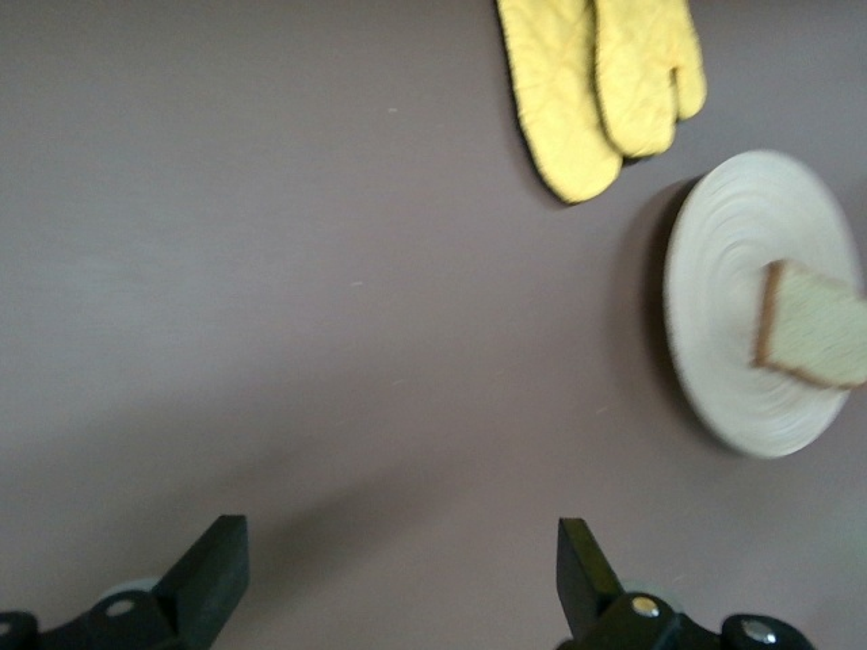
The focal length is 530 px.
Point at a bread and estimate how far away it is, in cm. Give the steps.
Location: (813, 329)
Edge pixels: (807, 383), (824, 276)
Size in pixels = sqrt((824 - 807)^2 + (383 - 276)^2) = 108 px
True size: about 11.8 cm
Distance from the camera = focal length * true size / size in pixels = 530 * 11.8 / 108 = 57.9 cm
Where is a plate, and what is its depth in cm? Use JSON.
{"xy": [718, 367], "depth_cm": 50.8}
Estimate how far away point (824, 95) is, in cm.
61.9
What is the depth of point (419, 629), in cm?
37.6
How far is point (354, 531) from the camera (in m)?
0.36
